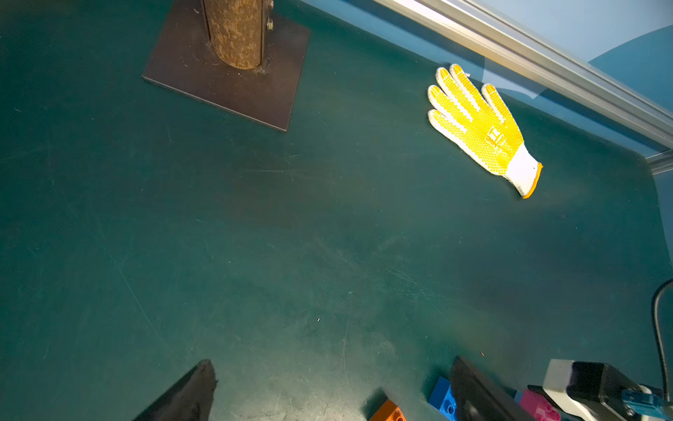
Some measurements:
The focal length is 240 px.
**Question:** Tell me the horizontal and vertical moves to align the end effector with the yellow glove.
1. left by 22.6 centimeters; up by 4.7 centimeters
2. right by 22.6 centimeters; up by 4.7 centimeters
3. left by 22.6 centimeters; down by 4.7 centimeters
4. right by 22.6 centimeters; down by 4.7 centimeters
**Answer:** 2.

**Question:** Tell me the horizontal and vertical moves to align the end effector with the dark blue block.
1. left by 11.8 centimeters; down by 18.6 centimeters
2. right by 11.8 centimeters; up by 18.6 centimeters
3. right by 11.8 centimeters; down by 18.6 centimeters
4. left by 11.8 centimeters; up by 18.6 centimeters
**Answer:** 3.

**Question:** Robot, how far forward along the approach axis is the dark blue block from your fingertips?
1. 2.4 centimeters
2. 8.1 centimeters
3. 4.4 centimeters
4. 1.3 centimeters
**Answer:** 2.

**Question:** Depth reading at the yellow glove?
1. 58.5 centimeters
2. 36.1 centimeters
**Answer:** 2.

